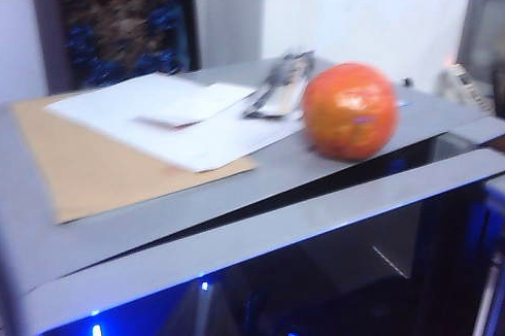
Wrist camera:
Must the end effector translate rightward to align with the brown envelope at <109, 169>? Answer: no
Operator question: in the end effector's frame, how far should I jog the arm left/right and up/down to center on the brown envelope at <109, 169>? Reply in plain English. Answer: To line the gripper up with the brown envelope at <109, 169> in its own frame, it should move 10 cm left and 13 cm down.
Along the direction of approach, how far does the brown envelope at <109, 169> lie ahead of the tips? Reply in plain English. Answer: Projected onto the approach axis, the distance from the fingertips to the brown envelope at <109, 169> comes to 21 cm.
